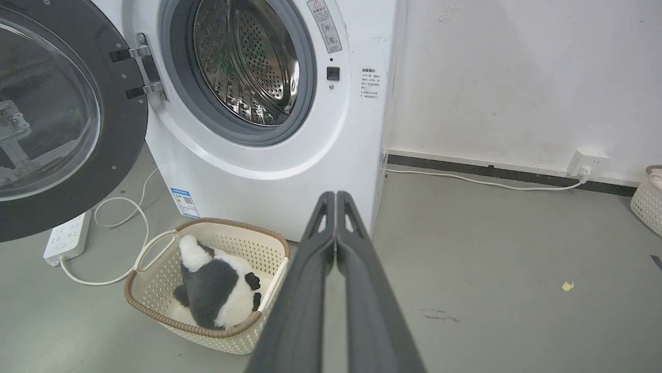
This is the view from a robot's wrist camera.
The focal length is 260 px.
the point at (515, 186) depth estimate - 37.2 in.
the point at (362, 181) camera depth - 20.7 in.
the point at (406, 206)-the point at (577, 330) closer to camera - The point at (577, 330).
true distance the point at (362, 181) to the point at (406, 206) - 16.3 in.
range delta the point at (267, 43) minus the point at (164, 87) - 8.4 in.
camera-to-point at (287, 239) distance - 28.2 in.
point-to-point distance the point at (164, 87)–the point at (267, 43) - 13.8 in.
